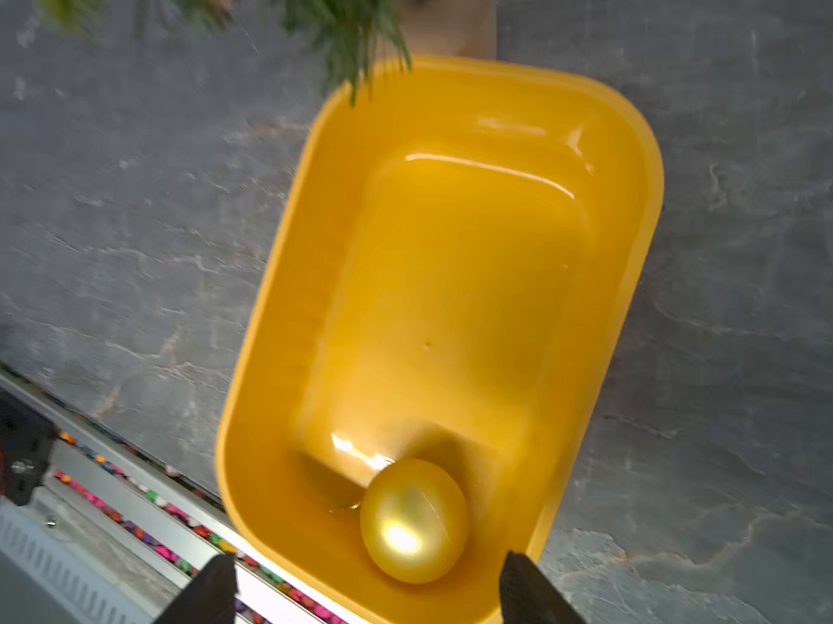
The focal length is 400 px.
### How wide is the matte gold ornament where the fingers would close on it?
roughly 5.7 cm

### how wide would u say the yellow tray is
roughly 16.6 cm

### So how far is the matte gold ornament seen at (413, 522) from the yellow tray seen at (259, 348)?
roughly 11.7 cm

